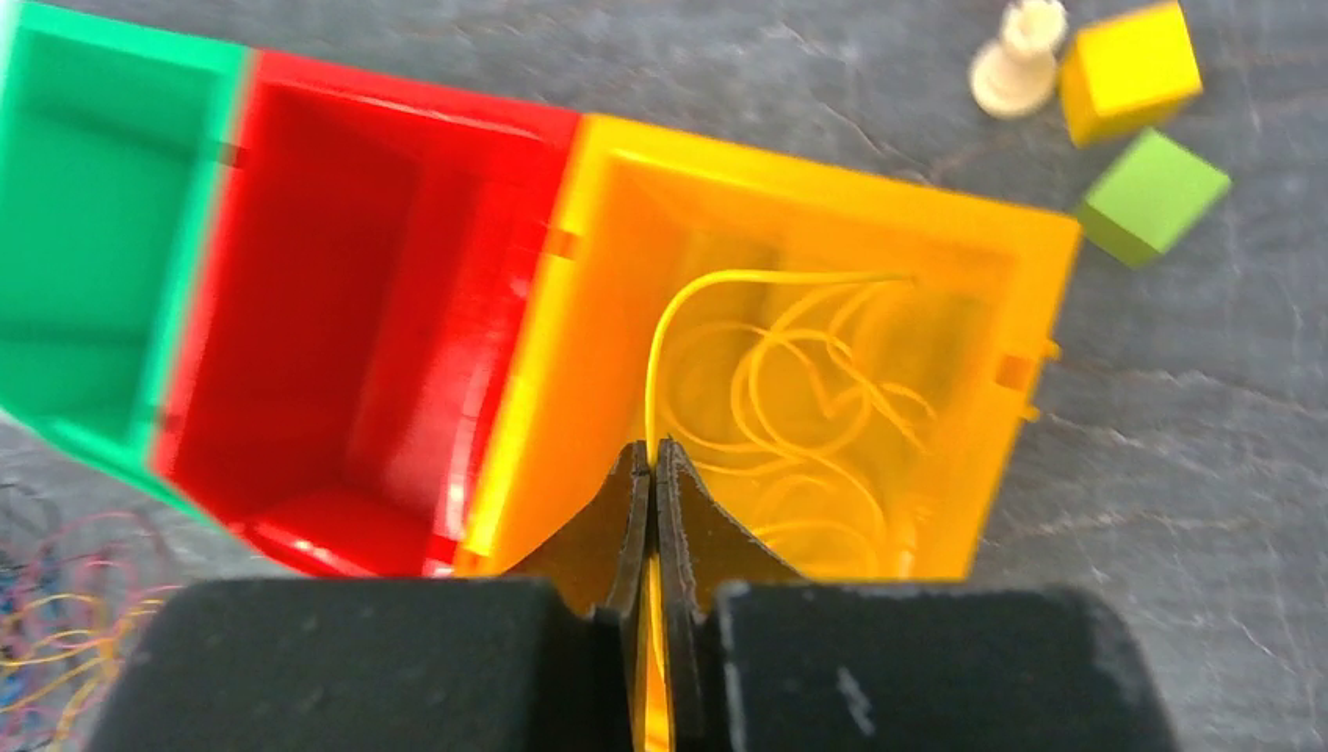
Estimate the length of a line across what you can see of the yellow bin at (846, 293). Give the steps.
Real size ≈ 11.8 cm
Edges: (520, 342), (1010, 448)
Size in pixels = √((1010 − 520)² + (448 − 342)²) = 501 px
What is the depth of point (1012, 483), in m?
0.214
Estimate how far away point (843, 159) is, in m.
0.233
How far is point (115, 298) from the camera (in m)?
0.299
